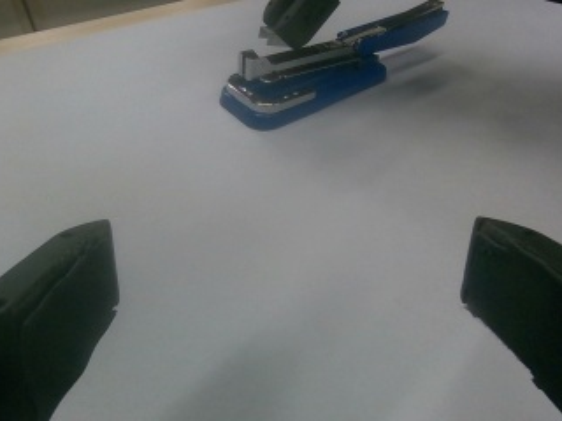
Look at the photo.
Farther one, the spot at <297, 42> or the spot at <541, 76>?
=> the spot at <541, 76>
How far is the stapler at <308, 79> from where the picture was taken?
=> 27.1 cm
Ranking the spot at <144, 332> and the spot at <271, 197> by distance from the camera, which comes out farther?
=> the spot at <271, 197>
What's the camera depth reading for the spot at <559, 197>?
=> 22.8 cm
